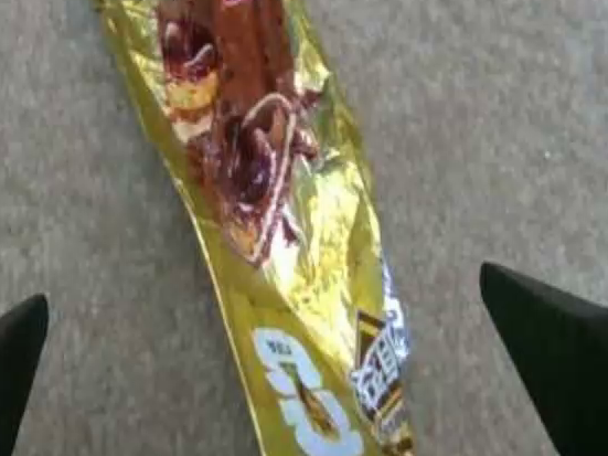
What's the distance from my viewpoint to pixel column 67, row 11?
Approximately 19 cm
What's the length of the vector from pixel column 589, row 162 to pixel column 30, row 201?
Approximately 20 cm
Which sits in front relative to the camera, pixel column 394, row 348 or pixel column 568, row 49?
Pixel column 394, row 348
